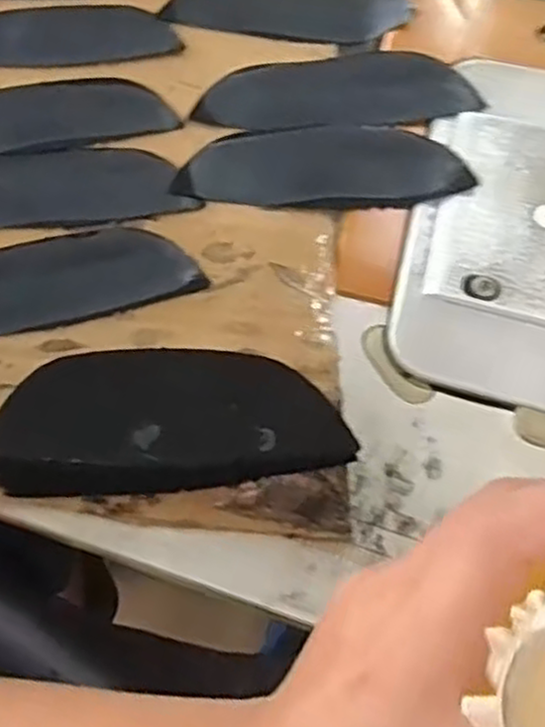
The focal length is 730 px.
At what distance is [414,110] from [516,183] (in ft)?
0.21

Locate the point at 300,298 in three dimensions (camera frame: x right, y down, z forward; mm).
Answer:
(12, -34, 369)

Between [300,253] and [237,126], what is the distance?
0.276ft

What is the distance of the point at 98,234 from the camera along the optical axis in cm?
36.4

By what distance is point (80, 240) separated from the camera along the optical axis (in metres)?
0.36

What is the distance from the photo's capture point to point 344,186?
384 millimetres

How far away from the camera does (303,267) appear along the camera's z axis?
0.38 metres

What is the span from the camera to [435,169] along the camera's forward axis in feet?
1.25

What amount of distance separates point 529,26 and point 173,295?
0.25 meters

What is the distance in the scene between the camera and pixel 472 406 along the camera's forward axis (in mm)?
368

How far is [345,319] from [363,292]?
0.02m

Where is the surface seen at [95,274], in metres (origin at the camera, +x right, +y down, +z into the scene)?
(-0.090, -0.046, 0.356)

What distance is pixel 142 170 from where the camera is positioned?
0.38 meters

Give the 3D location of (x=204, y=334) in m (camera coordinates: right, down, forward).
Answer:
(-0.034, -0.015, 0.353)

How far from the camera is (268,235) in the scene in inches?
14.83

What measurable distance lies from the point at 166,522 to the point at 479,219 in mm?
208

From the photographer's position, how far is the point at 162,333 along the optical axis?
35.4 cm

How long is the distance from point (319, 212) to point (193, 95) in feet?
0.33
